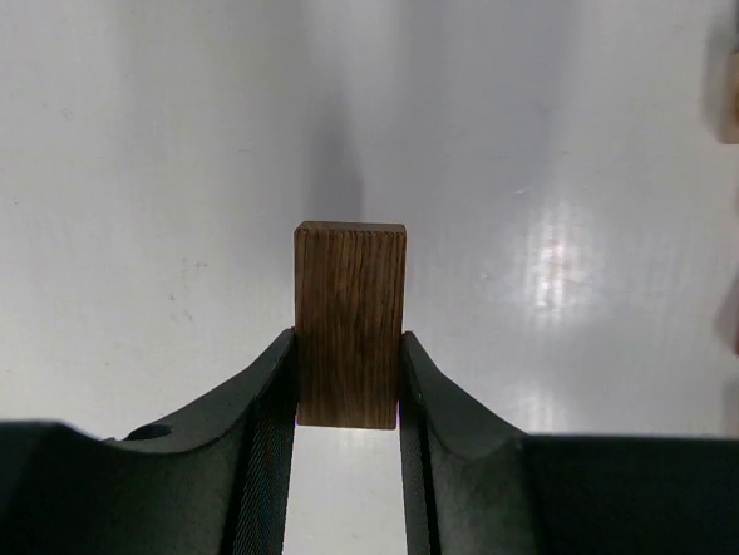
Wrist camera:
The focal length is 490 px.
Question: What depth does the camera see the spot at (202, 309) at? In inches, please. Leave out the unit.
Answer: 8.0

Question: does the camera sit more than 5 in from the spot at (95, 19)
Answer: Yes

Question: Is distance camera to the spot at (545, 409) smaller than 6 in?
Answer: No

Question: How far does the spot at (4, 205) lie from the point of view of this shot? In inches, please. Leave out the unit.
Answer: 7.7

Question: How far from the camera would you say the spot at (540, 388) is? In inches, please. Leave out the unit.
Answer: 7.9

Question: How far is the spot at (705, 4) from where the picture was taken? In inches, please. Leave out the unit.
Answer: 6.4

Question: Can you tell if the spot at (663, 0) is more than 3 in away from the camera?
Answer: Yes

Question: Please give distance of the spot at (202, 309) from the spot at (545, 409). In inches, please. Leave out the unit.
Answer: 5.8

